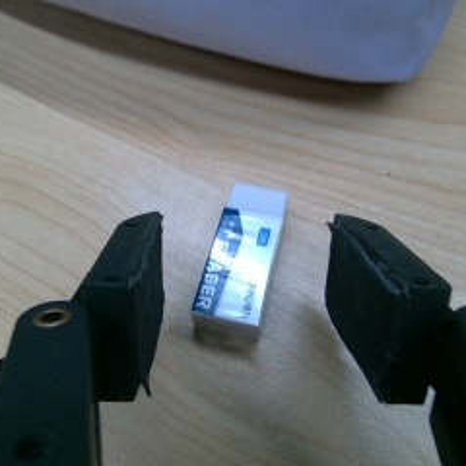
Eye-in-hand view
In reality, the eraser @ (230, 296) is 1.5 centimetres wide.
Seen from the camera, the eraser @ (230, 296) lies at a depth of 10.0 centimetres.
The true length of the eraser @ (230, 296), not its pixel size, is 4.3 centimetres.
